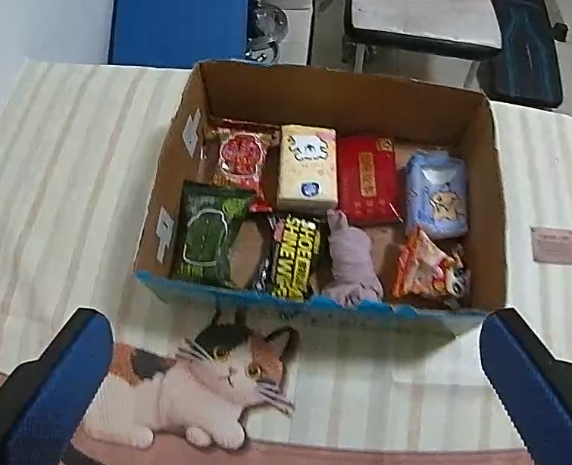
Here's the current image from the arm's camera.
**Question:** Estimate, in the real 3D scene, the distance from the spot at pixel x=459, y=13 to the spot at pixel x=239, y=460.
A: 114.4 cm
B: 209.0 cm
**Answer:** A

**Question:** distance camera the spot at pixel x=162, y=354
A: 72.4 cm
B: 45.6 cm
**Answer:** B

**Question:** Which object, the spot at pixel x=239, y=460 or the spot at pixel x=459, y=13, has more distance to the camera?
A: the spot at pixel x=459, y=13
B: the spot at pixel x=239, y=460
**Answer:** A

**Question:** Please report the distance between the lens and the spot at pixel x=267, y=37.
A: 64.5 cm
B: 100.1 cm
**Answer:** B

